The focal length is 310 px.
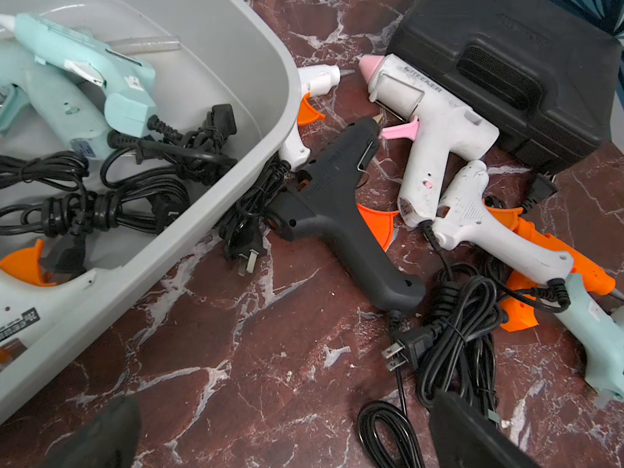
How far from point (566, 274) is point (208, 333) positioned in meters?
0.29

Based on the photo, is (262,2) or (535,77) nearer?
(535,77)

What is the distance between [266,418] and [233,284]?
97 millimetres

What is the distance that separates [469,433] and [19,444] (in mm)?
263

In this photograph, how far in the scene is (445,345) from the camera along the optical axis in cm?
23.5

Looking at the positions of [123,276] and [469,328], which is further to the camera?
[469,328]

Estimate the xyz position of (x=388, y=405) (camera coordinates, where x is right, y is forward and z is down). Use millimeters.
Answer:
(56, 241, 121)

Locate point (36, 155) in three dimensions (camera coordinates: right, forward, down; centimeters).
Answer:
(-23.6, 24.2, -6.3)

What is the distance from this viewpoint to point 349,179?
27.8 centimetres

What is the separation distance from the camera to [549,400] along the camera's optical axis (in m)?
0.28

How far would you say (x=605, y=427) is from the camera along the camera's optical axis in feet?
0.94

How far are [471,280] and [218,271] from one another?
0.665 ft

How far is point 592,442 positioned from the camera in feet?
0.92

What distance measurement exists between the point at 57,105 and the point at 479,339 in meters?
0.37

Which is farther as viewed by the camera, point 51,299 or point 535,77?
point 535,77

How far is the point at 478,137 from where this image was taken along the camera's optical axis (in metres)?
0.33

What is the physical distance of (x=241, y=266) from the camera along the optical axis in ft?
0.84

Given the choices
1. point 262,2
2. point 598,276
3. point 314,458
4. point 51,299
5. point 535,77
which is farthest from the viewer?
point 262,2

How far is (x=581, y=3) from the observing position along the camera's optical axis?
45.2 cm

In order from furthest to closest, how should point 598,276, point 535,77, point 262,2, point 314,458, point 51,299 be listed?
1. point 262,2
2. point 535,77
3. point 598,276
4. point 314,458
5. point 51,299

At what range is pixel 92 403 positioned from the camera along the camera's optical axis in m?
0.20

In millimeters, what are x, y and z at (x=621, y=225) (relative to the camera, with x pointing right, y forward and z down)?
(346, 383, -10)

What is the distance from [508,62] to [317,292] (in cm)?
30.9
